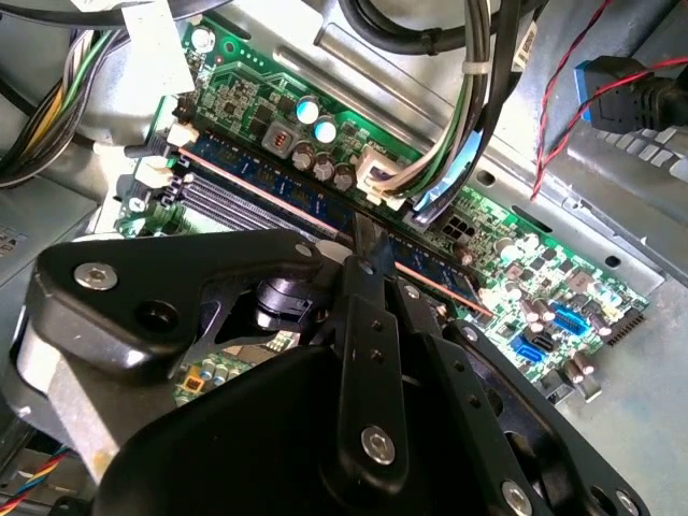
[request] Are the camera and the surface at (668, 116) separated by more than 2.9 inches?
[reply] Yes
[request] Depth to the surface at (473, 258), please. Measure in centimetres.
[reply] Depth: 19.7 centimetres.
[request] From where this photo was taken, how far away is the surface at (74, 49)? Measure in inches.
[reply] About 5.8 inches.
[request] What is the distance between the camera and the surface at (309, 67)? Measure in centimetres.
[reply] It's 16.3 centimetres away.
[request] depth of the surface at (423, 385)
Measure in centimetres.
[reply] The surface at (423, 385) sits about 9.0 centimetres away.
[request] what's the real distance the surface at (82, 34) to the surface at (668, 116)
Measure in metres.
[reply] Looks like 0.186 metres.
